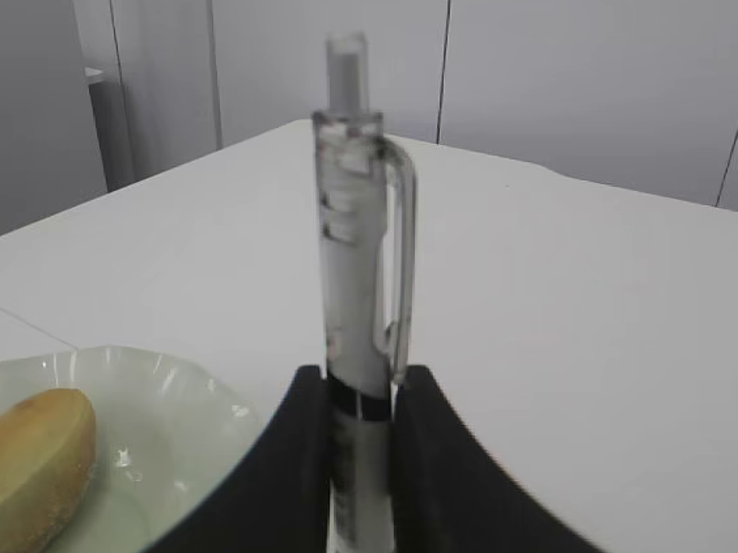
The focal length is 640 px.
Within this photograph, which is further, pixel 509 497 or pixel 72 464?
pixel 72 464

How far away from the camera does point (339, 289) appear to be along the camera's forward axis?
10.2 centimetres

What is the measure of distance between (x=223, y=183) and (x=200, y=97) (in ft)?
1.80

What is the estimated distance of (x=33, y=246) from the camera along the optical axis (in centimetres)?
66.9

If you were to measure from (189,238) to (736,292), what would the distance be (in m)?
0.54

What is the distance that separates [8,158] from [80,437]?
102.6cm

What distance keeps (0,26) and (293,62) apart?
0.52 metres

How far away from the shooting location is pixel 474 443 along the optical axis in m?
0.09

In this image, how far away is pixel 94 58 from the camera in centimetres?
145.7

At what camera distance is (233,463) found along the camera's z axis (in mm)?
361

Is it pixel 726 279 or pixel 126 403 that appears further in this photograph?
pixel 726 279

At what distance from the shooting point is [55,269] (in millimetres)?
624

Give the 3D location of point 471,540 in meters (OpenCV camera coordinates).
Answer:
(0.010, 0.027, 0.067)

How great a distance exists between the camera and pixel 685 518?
1.231 ft

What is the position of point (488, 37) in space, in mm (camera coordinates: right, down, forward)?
(174, -347, 922)

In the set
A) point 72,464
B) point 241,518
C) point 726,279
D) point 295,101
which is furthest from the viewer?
point 295,101

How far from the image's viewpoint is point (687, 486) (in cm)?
39.6

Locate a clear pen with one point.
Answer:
(360, 262)
